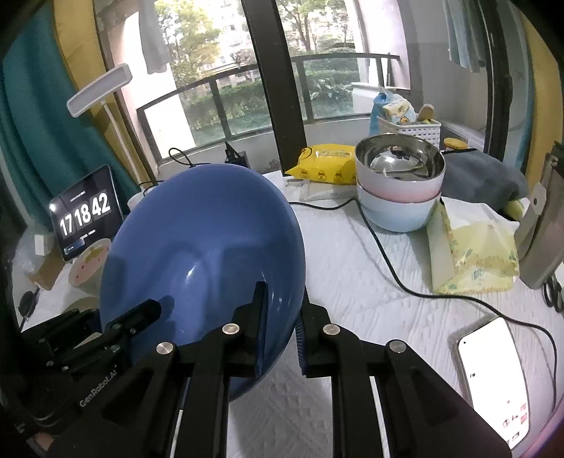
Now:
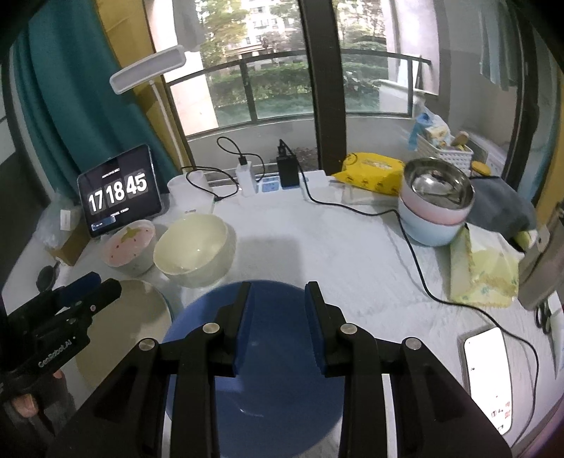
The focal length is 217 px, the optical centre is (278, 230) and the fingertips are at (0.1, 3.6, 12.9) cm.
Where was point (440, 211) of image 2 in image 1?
[405, 187]
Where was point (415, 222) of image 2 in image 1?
[377, 206]
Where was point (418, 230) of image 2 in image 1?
[383, 214]
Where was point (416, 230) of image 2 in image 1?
[380, 215]
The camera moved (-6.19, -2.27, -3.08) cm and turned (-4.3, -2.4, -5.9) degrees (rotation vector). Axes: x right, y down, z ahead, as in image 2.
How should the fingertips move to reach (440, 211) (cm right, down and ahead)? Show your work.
In image 1: (405, 187)
Lens distortion: noticeable, but triangulation still works here
With the camera's turn undone = (405, 187) rotated by (4.3, 2.4, 5.9) degrees = (424, 183)
Disparity in y = 183 - 211 = -28 px
Pixels from centre = 183 - 230 = -47 px
Depth = (focal length * move down - pixels from centre * move ahead) / disparity = (217 * (-2.27) - (-47) * (-3.08)) / (-28) = (-492.59 - 144.76) / (-28) = -637.35 / (-28) = 22.8 cm
Right of the camera: about 21.3 cm
Down from the camera: about -2.4 cm
Offset = (right, down, depth) - fingertips = (21.3, -2.4, 22.8) - (0.1, 3.6, 12.9) = (21.2, -6.0, 9.9) cm
Would closing now pinch that exact spot? no
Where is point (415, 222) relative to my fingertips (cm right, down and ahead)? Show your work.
In image 1: (377, 206)
Lens distortion: too large to triangulate
Depth by eye: about 26.0 cm
Right of the camera: about 19.0 cm
Down from the camera: about -1.1 cm
Offset = (right, down, depth) - fingertips = (19.0, -1.1, 26.0) - (0.1, 3.6, 12.9) = (18.9, -4.7, 13.1) cm
Would closing now pinch that exact spot? no
